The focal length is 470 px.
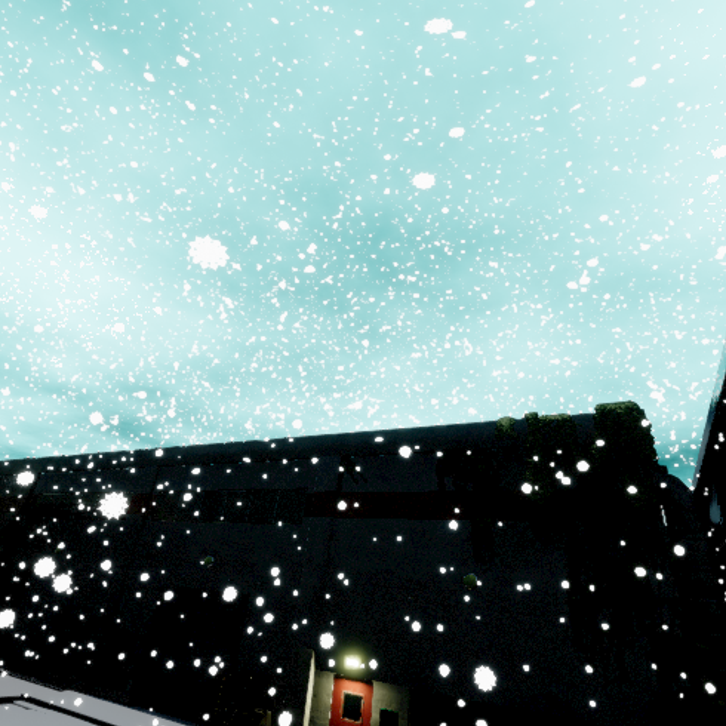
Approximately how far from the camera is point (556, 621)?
13861 millimetres

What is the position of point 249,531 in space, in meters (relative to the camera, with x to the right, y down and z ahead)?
(-4.91, 7.27, 20.19)

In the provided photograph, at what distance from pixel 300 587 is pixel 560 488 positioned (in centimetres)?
1015

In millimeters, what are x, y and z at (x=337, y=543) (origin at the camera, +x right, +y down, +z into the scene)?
(-1039, 6935, 18108)

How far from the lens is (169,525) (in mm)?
22462

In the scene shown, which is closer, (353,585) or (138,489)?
(353,585)

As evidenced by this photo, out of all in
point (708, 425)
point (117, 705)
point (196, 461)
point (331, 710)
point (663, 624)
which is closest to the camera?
point (663, 624)

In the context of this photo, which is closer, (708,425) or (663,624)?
(663,624)

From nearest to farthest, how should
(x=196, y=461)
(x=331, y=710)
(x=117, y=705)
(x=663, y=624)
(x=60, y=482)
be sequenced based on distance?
(x=663, y=624) < (x=331, y=710) < (x=117, y=705) < (x=196, y=461) < (x=60, y=482)

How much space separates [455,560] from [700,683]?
21.9 ft

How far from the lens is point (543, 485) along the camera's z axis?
50.5 ft

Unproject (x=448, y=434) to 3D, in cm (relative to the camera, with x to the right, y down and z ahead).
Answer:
(315, 275, 1788)

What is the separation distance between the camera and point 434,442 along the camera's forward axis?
18.0 metres

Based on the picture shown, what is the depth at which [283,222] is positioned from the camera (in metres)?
6.35

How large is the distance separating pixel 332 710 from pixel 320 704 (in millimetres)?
457

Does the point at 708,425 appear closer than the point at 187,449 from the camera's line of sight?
No

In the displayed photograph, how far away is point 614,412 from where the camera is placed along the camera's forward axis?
51.2 ft

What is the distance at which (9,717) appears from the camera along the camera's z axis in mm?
16248

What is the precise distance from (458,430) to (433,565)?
15.7ft

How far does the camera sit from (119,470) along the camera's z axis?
85.7ft

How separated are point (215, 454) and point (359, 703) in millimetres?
12316

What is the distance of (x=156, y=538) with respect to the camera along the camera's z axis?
22446 mm

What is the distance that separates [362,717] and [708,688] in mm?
12975
